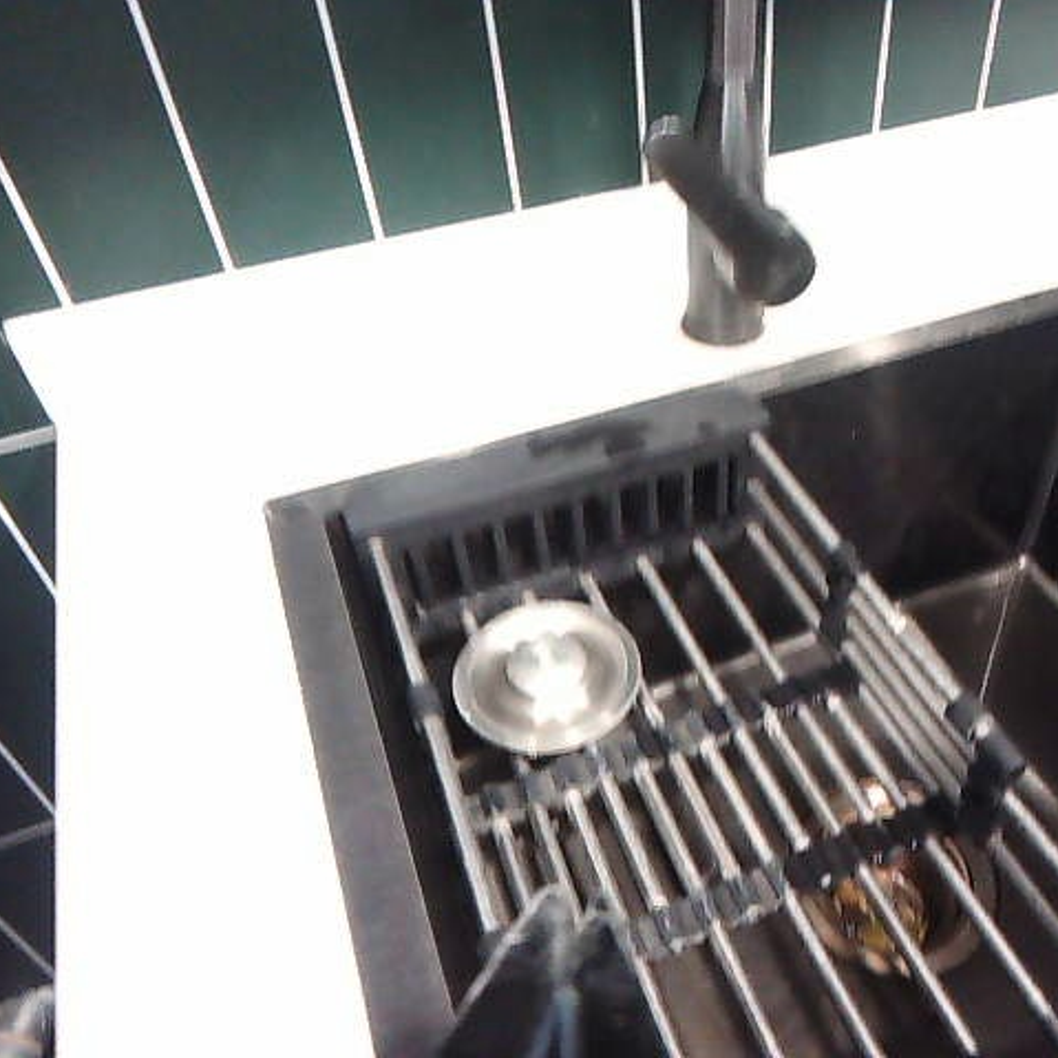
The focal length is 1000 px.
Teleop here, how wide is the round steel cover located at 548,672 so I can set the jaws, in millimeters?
86 mm
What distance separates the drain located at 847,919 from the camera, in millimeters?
545 mm
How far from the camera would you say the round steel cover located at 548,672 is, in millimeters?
457 mm
